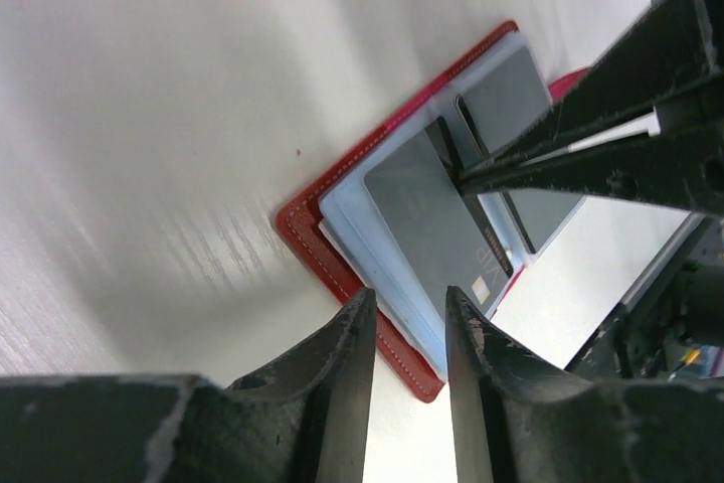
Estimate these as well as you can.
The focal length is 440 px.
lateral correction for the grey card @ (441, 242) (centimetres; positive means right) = 1.3
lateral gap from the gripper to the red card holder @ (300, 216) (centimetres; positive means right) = -3.8
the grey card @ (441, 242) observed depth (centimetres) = 18.3
